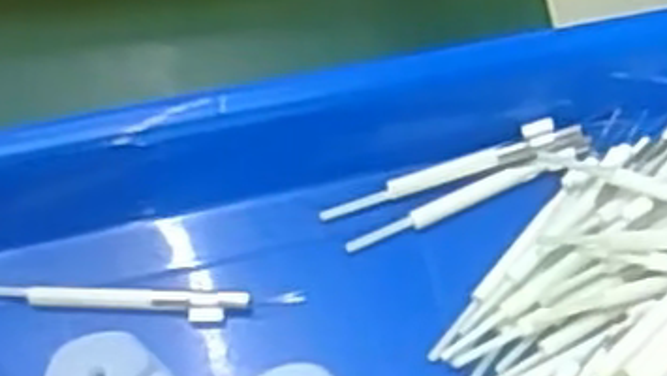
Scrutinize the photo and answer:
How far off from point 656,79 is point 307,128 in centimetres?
9.5

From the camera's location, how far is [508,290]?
0.298 m

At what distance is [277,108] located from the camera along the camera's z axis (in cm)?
30.5

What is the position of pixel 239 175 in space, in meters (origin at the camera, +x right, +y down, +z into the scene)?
(-0.023, -0.003, 0.316)

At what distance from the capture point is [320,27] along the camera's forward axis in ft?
1.149

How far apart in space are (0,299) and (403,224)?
0.099 metres

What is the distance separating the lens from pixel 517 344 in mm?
297

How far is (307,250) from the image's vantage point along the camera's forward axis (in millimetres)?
314

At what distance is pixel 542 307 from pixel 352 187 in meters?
0.059

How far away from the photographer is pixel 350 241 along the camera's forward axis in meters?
0.315

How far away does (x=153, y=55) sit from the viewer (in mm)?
351

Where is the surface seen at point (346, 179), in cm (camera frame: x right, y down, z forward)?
(0.4, -0.2, 32.0)

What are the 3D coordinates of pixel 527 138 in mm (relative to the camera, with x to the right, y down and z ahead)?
(50, -13, 318)

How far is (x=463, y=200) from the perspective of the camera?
31.6 centimetres

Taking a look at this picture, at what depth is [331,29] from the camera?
1.151 ft

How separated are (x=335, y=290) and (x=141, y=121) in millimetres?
62

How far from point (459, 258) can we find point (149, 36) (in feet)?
0.354

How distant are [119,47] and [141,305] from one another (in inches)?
3.16
